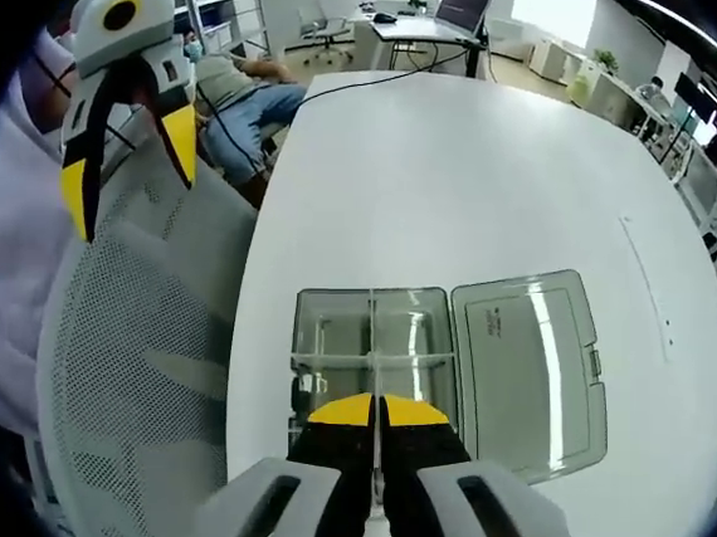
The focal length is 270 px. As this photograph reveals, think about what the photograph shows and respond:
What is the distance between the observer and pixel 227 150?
2.588 ft

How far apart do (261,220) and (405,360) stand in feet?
0.751

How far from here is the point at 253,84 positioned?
937 millimetres

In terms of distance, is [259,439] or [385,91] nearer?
[259,439]

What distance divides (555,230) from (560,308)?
17.0 cm

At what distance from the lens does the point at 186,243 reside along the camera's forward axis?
0.239 meters

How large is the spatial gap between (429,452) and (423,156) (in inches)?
14.43

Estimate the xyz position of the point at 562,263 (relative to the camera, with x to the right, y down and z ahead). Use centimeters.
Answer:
(25.0, -0.9, 25.5)

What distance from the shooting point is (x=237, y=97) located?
2.883 ft

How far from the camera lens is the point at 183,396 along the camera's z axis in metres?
0.195

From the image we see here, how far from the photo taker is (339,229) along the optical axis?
0.955 ft

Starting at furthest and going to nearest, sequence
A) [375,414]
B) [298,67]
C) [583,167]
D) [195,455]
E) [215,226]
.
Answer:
[298,67] → [583,167] → [215,226] → [195,455] → [375,414]

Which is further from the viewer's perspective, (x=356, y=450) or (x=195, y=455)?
(x=195, y=455)

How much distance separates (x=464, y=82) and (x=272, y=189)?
57.2cm

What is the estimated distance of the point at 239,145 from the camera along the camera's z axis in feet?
2.598

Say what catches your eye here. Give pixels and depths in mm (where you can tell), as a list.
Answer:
- grey mesh chair (135, 386)
- smooth white oval desk (473, 185): 320 mm
- thin transparent divider (379, 346)

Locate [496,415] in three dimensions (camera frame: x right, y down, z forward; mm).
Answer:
(101, 108, 154)

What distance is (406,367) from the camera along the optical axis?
8.43 inches
